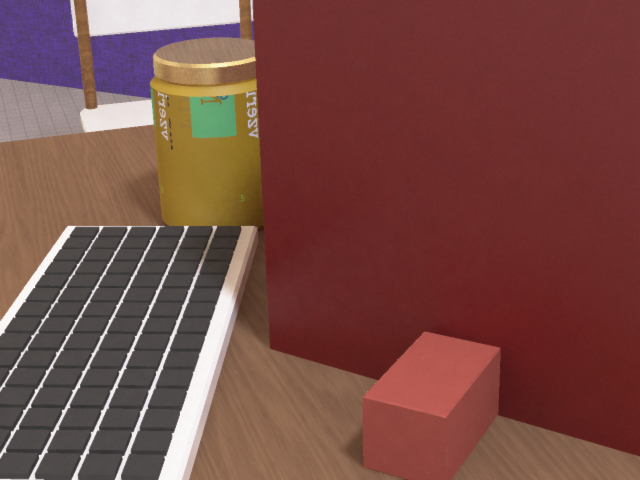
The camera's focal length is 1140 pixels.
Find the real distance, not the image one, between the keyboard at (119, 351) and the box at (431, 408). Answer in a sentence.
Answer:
The keyboard at (119, 351) and the box at (431, 408) sit about 0.184 meters from each other.
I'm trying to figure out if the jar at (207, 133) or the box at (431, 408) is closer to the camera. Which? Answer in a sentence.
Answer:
Of the jar at (207, 133) and the box at (431, 408), the shallower in depth is the box.
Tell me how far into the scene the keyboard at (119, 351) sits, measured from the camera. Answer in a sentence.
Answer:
The keyboard at (119, 351) appears at a camera distance of 0.594 meters.
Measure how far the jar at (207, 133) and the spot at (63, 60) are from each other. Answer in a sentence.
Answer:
The distance from the jar at (207, 133) to the spot at (63, 60) is 3.990 meters.
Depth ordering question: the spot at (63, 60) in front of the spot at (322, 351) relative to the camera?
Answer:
No
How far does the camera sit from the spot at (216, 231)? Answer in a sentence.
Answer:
The spot at (216, 231) appears at a camera distance of 0.742 meters.
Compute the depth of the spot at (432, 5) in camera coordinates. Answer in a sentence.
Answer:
Along the camera's viewing axis, the spot at (432, 5) is 0.501 meters out.
